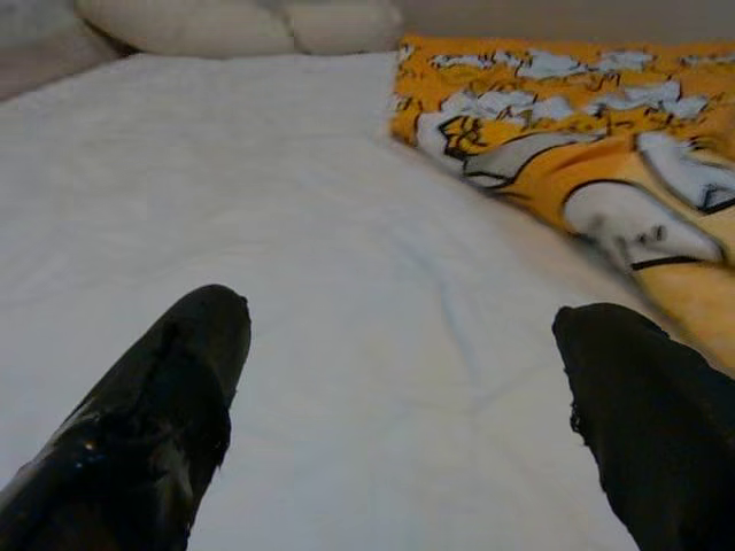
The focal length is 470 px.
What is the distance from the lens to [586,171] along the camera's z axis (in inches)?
15.38

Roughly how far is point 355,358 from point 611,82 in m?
0.783

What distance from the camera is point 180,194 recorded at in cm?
53.2

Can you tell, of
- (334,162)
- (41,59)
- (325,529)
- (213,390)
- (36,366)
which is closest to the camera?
(213,390)

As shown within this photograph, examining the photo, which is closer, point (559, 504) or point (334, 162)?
point (559, 504)

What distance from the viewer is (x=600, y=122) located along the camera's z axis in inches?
25.62

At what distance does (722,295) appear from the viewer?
289mm

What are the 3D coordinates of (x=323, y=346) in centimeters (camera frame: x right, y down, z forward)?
(-3.1, 5.3, 33.3)

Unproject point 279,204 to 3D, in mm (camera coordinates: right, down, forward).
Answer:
(-94, -73, 504)

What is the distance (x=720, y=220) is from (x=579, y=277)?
101 mm

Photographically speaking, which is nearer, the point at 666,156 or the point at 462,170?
the point at 666,156

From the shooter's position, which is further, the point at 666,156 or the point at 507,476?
the point at 666,156

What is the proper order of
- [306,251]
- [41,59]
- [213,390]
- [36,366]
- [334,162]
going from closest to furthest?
[213,390] → [36,366] → [306,251] → [334,162] → [41,59]

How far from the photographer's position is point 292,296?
0.377 metres

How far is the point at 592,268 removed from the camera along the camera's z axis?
388mm

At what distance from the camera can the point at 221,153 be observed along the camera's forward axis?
62.8cm

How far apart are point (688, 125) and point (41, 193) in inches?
32.92

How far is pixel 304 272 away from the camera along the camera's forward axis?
40.2 centimetres

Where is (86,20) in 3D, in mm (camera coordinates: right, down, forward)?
(-652, -589, 1082)

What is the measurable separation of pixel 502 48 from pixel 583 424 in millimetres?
1109

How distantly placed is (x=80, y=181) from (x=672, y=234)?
617mm

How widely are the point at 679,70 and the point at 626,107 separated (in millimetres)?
284

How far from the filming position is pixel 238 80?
3.005ft
